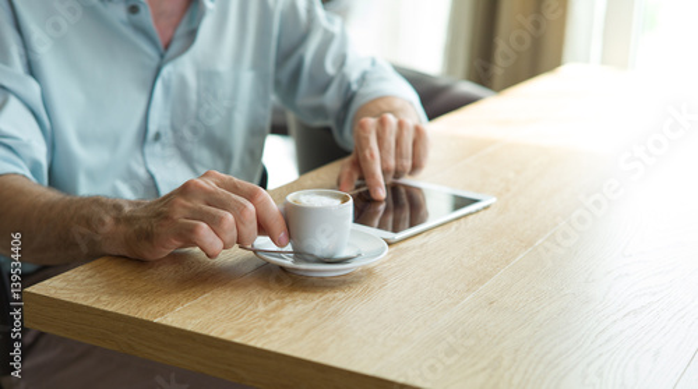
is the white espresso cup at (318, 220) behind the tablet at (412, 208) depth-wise No.
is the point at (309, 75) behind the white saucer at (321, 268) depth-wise Yes.
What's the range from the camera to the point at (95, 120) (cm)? Around 172.7 centimetres.
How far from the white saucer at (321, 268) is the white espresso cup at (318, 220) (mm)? Around 48 millimetres.
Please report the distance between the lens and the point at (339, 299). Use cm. Around 117.4 centimetres.
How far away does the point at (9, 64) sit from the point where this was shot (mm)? Around 1574 millimetres.
